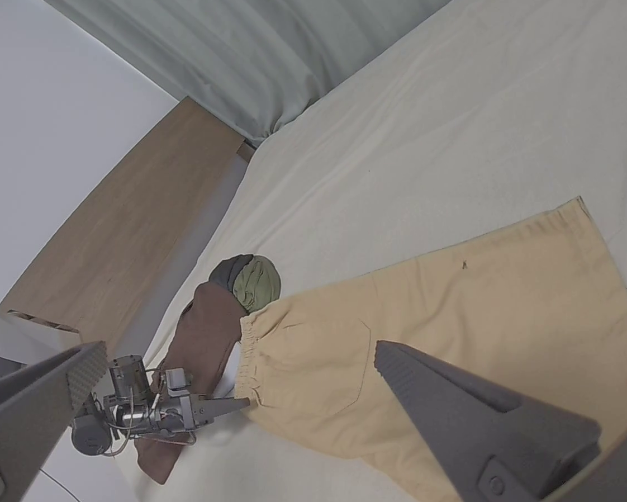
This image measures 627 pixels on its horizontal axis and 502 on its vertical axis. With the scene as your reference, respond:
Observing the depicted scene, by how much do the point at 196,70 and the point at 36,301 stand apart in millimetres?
1212

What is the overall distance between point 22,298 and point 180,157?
0.855 metres

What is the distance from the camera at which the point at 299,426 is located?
314 millimetres

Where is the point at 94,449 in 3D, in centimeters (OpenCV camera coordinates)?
(-28.0, 29.7, 29.7)

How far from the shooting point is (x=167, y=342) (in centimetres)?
75.2

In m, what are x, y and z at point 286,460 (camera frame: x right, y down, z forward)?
(-0.020, 0.265, 0.333)

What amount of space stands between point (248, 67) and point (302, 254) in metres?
0.998

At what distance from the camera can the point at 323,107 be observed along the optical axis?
1.079 metres

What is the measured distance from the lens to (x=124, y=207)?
36.53 inches

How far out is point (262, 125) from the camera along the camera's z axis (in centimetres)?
134.9

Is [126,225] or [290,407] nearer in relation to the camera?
[290,407]

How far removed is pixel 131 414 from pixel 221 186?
42.80 inches

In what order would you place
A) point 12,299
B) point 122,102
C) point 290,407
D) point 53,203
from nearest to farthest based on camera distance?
point 290,407 < point 12,299 < point 53,203 < point 122,102

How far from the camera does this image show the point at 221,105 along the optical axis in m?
1.283

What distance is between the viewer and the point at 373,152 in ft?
2.014

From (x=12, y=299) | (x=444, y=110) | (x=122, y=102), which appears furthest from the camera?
(x=122, y=102)

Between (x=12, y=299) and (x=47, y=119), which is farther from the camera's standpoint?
(x=47, y=119)

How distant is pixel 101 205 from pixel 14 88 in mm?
712

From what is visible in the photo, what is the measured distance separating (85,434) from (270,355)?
0.963ft

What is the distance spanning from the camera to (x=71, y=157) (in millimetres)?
829

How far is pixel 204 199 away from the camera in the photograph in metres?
1.183

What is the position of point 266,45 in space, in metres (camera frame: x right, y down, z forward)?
(-0.157, -0.848, 1.007)

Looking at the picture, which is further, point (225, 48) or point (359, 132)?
point (225, 48)
